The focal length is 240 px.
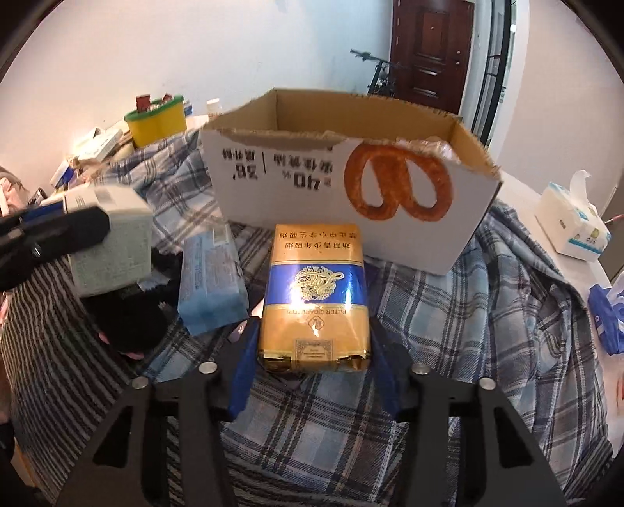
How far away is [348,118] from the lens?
219mm

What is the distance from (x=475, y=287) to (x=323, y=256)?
0.124 meters

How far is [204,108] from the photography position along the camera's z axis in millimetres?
739

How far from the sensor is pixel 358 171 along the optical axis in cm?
13.5

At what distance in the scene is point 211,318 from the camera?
12.7 cm

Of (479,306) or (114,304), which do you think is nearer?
(114,304)

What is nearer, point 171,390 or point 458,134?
point 171,390

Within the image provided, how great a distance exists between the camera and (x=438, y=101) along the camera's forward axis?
269.3 cm

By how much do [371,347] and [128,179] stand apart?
353mm

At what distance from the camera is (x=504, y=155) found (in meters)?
0.918

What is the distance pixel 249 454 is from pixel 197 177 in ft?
0.919

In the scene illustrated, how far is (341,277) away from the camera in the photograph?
0.391ft

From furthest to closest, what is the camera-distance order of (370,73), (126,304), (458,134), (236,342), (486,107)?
(370,73) > (486,107) > (458,134) > (126,304) > (236,342)

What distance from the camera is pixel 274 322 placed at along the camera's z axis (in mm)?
106

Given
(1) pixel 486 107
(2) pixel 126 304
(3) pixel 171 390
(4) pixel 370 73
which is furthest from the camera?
(4) pixel 370 73

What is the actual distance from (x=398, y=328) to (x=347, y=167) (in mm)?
107

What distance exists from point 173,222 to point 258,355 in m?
0.184

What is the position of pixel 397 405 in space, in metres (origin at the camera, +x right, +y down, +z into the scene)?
(0.028, 0.047, 0.063)

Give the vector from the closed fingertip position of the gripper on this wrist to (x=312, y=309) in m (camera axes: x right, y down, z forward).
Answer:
(0.000, -0.014, -0.021)

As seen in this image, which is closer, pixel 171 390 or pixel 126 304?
pixel 171 390

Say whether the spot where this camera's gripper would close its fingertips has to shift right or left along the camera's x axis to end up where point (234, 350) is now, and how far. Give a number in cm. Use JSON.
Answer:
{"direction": "left", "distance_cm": 3.1}

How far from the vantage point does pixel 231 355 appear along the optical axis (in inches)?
3.32

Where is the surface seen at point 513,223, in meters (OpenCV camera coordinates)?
(0.230, -0.043, 0.198)

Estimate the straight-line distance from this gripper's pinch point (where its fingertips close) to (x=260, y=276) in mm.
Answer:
66

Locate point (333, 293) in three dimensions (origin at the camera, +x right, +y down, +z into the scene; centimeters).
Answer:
(1.1, 1.6, 11.3)

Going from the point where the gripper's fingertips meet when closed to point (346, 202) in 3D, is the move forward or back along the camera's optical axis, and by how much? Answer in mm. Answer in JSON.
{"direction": "forward", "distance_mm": 26}

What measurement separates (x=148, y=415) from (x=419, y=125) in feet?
0.938
